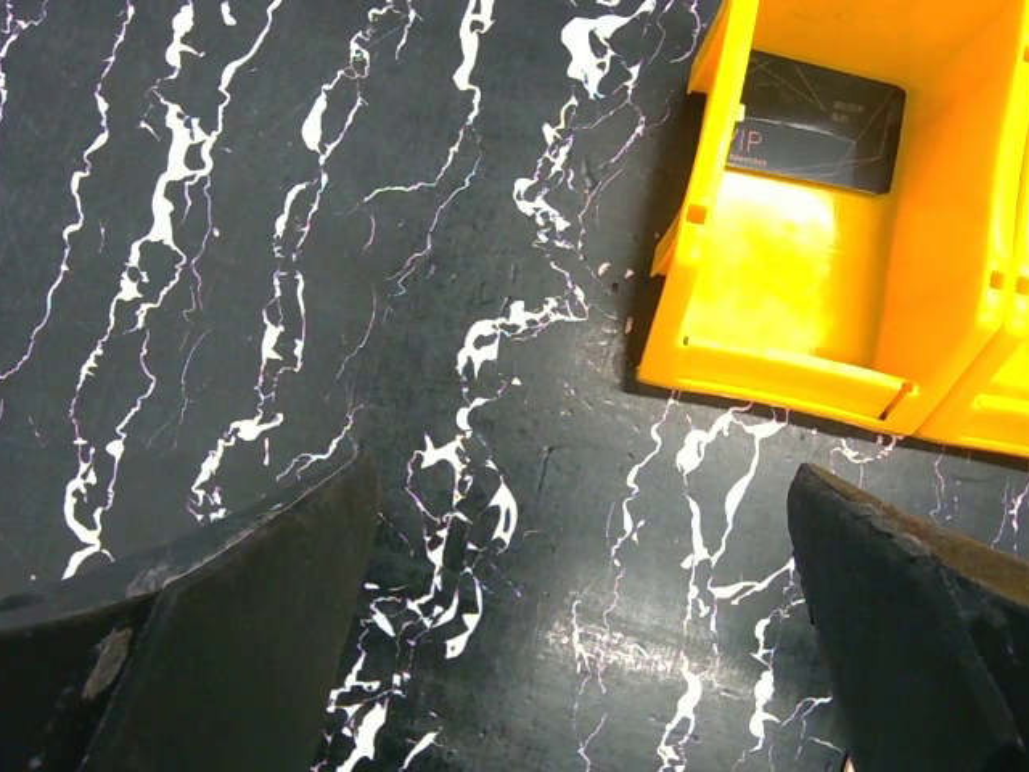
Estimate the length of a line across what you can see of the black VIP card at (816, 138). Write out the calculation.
True span ≈ 5.5 cm
Endpoints: (807, 180), (831, 70)
Span in pixels = √((831 − 807)² + (180 − 70)²) = 113 px
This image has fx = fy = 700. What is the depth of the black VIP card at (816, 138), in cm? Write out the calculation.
Depth = focal length × true span / span in pixels = 700 × 5.5 / 113 = 34.1 cm
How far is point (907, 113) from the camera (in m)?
0.326
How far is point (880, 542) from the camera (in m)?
0.102
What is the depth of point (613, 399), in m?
0.314
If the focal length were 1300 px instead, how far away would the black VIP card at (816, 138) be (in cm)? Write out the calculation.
Depth = focal length × true span / span in pixels = 1300 × 5.5 / 113 = 63.3 cm
